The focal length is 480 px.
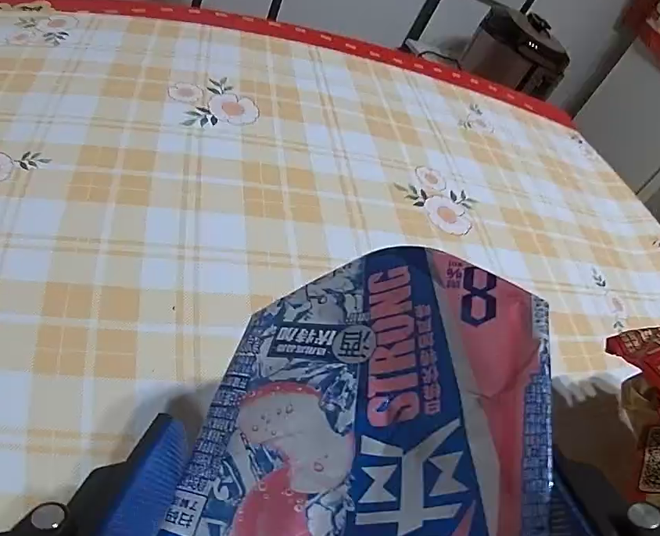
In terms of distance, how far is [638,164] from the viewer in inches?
56.75

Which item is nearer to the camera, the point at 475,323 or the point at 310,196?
the point at 475,323

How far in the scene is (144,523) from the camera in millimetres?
84

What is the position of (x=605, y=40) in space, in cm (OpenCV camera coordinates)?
(108.9, -93.4, 154.7)

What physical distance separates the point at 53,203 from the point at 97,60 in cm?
15.8

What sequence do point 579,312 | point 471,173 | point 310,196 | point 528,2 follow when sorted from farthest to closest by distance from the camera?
1. point 528,2
2. point 471,173
3. point 579,312
4. point 310,196

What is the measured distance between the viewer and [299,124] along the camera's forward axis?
0.350 metres

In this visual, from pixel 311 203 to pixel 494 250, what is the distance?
0.141m

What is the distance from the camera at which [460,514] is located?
0.077 meters

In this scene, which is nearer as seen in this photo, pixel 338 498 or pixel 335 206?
pixel 338 498

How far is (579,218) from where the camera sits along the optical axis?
16.79 inches

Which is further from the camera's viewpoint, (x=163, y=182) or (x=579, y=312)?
(x=579, y=312)

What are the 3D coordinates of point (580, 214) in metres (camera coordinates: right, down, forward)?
(0.249, -0.056, 0.433)

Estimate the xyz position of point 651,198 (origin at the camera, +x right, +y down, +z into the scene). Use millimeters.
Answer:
(1136, -262, 1425)

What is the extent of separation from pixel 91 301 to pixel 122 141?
12.0 cm

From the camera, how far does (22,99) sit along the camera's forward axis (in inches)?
10.68

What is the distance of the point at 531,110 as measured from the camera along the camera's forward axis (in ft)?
1.822

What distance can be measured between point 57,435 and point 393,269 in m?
0.152

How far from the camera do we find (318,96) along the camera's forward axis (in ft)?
1.262

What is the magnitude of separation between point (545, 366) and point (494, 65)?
1.270 meters

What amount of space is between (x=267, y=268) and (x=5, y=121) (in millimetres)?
206

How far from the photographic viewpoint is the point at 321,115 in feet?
1.207

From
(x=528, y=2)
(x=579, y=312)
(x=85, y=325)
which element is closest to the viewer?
(x=85, y=325)
